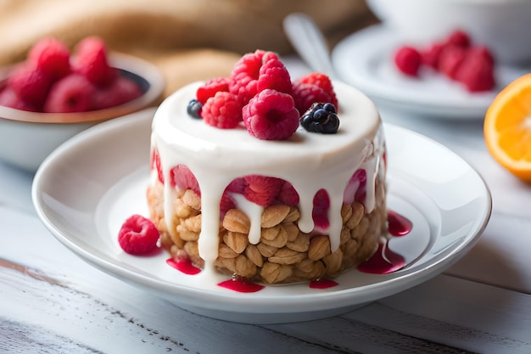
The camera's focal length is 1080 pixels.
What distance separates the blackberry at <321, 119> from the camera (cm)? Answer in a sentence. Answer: Relative to the camera, the blackberry at <321, 119> sits at a depth of 38.4 centimetres.
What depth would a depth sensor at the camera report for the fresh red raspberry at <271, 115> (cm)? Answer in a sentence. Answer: The fresh red raspberry at <271, 115> is at a depth of 37.6 centimetres.
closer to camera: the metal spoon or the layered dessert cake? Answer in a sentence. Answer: Weighing the metal spoon against the layered dessert cake for camera distance, the nearer is the layered dessert cake.
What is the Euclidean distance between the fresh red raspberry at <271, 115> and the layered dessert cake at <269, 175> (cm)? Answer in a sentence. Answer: The fresh red raspberry at <271, 115> and the layered dessert cake at <269, 175> sit about 2.1 centimetres from each other.
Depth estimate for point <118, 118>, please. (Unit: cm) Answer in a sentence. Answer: The range from the camera to point <118, 118> is 47.3 centimetres.
